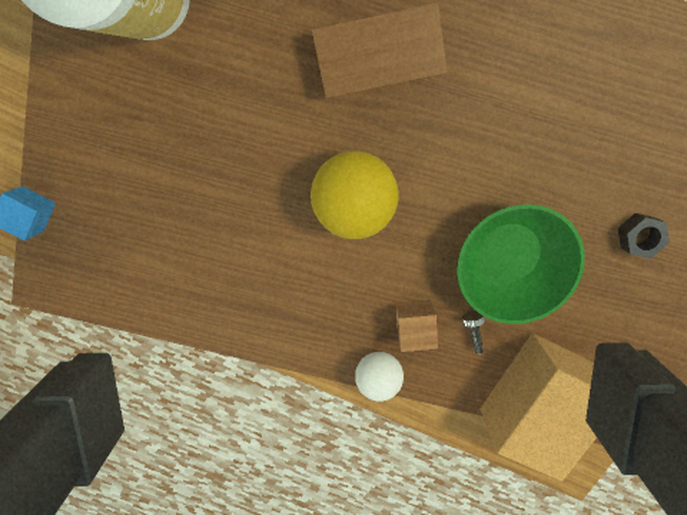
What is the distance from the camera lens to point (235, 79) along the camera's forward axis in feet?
1.34

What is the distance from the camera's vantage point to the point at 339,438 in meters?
1.52

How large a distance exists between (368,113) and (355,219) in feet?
0.31

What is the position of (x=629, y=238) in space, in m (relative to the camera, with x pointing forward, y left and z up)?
(0.429, -0.234, 0.016)

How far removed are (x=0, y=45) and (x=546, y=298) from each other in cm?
47.1

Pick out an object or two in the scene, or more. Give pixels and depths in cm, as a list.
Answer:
- box (541, 408): 42.7 cm
- bowl (521, 263): 45.1 cm
- cube (417, 325): 44.1 cm
- nut (650, 243): 43.8 cm
- block (381, 50): 37.8 cm
- ball (354, 195): 37.0 cm

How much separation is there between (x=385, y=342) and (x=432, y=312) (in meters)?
0.06

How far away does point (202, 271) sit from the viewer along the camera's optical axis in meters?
0.46

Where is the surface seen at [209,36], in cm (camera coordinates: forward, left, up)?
(39.9, 10.0, 16.6)

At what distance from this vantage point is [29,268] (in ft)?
1.52

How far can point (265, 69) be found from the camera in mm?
406

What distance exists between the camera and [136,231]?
0.45 metres

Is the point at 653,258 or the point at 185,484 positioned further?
the point at 185,484

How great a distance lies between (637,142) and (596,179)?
0.04m

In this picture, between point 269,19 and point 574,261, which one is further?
point 574,261

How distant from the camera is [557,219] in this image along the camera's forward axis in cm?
41.1

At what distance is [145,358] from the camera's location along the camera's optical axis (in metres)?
1.45

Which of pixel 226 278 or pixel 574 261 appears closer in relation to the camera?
pixel 574 261
